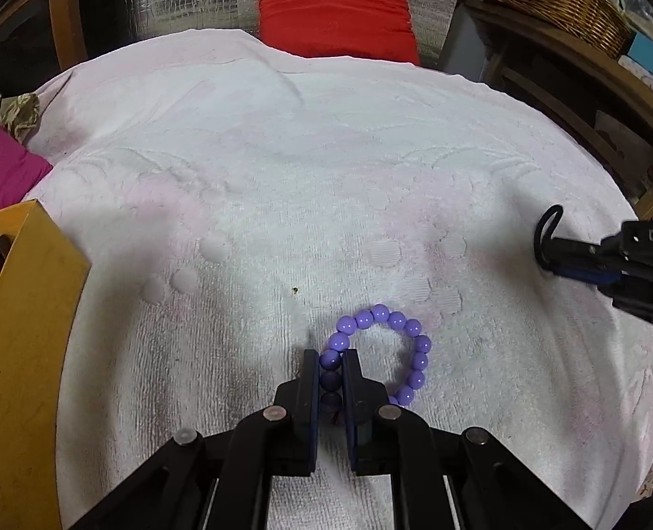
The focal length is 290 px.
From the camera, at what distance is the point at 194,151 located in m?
0.214

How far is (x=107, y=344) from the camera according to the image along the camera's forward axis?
11.5cm

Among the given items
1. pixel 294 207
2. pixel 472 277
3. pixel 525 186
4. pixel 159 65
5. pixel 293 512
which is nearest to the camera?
pixel 293 512

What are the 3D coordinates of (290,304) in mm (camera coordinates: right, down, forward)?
(-19, 20, 145)

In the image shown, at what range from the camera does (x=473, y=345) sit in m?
0.135

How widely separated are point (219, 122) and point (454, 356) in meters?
0.281

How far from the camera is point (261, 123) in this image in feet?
0.790

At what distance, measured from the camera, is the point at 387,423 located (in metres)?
0.071

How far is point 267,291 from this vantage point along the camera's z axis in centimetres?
14.8

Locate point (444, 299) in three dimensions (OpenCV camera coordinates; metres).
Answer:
(0.066, 0.018, 0.150)

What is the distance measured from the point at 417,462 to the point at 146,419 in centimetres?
11.6

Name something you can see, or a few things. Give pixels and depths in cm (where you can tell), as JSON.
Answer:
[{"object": "pale pink embossed towel", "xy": [326, 174], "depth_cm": 19.6}, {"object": "yellow box", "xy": [23, 337]}, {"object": "purple bead bracelet", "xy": [384, 351]}, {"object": "red cushion", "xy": [336, 11]}]

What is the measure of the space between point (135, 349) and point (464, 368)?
0.553 feet

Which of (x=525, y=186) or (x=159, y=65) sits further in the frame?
(x=159, y=65)

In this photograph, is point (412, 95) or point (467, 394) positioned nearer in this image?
point (467, 394)

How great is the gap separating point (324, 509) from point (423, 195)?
195 mm

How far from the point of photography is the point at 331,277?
0.510 ft

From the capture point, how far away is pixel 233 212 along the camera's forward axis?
174 mm
